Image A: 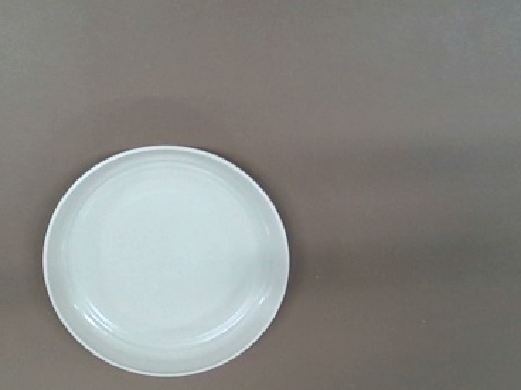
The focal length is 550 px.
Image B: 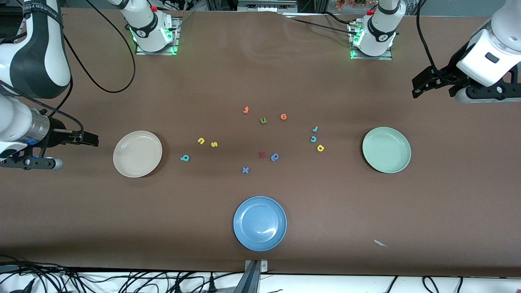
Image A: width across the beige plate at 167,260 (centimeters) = 20
